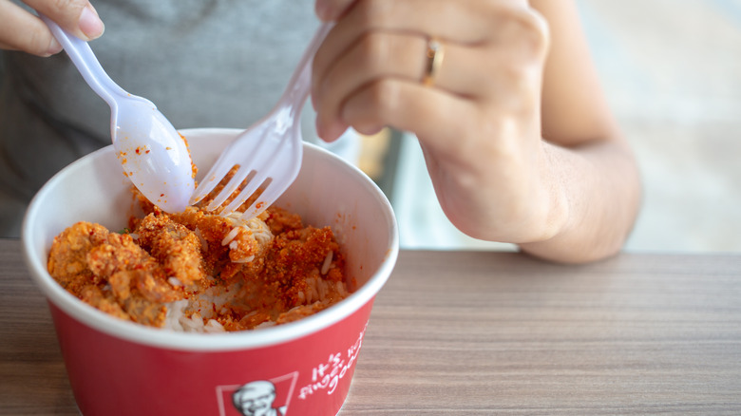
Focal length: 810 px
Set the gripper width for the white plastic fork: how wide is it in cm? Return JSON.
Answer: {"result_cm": 3.1}
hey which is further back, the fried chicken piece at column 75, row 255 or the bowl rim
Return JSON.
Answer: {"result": "fried chicken piece"}
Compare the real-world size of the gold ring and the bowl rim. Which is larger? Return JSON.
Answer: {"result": "bowl rim"}
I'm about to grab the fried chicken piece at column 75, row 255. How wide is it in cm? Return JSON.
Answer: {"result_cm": 2.8}
